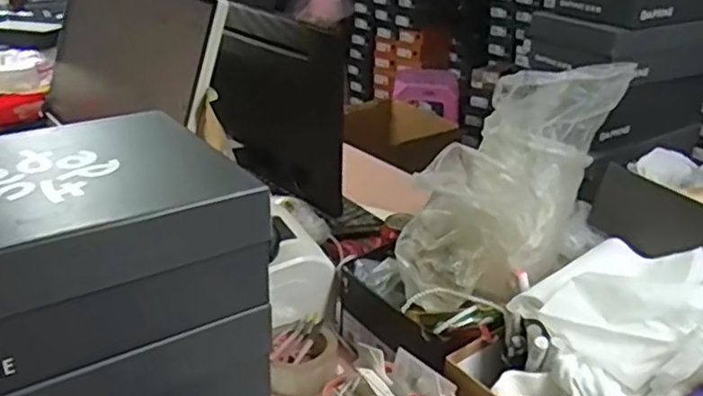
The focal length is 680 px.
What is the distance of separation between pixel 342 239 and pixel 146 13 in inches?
24.98

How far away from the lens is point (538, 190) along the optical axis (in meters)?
0.819

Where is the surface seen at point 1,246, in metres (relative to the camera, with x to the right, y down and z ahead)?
(-0.237, 0.033, 0.459)

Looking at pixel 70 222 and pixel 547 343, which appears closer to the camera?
pixel 70 222

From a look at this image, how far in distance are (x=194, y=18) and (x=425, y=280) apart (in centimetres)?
85.1

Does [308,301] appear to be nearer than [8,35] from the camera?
Yes

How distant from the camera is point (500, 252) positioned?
78.4 cm

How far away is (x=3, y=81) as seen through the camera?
1437mm

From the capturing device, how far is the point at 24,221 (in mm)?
488

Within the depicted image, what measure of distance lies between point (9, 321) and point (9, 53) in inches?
43.63

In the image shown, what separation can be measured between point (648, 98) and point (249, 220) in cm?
82.1

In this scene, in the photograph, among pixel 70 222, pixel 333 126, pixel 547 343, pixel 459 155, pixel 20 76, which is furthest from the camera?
pixel 20 76

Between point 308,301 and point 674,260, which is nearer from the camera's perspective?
point 674,260

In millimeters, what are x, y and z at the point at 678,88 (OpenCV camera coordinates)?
(549, -183, 1140)

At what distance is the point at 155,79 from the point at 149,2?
21.9 cm

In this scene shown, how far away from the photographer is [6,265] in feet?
1.508

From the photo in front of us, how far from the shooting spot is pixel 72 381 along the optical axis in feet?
1.719

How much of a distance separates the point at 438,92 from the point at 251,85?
1852 mm

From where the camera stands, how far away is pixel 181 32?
144.0cm

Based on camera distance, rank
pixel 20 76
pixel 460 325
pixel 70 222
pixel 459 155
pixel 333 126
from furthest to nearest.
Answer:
pixel 20 76
pixel 333 126
pixel 459 155
pixel 460 325
pixel 70 222

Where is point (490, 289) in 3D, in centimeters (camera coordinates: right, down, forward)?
(16.3, 10.7, 79.8)

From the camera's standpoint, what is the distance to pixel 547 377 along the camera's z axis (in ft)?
2.304

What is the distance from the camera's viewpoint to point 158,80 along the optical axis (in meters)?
1.518
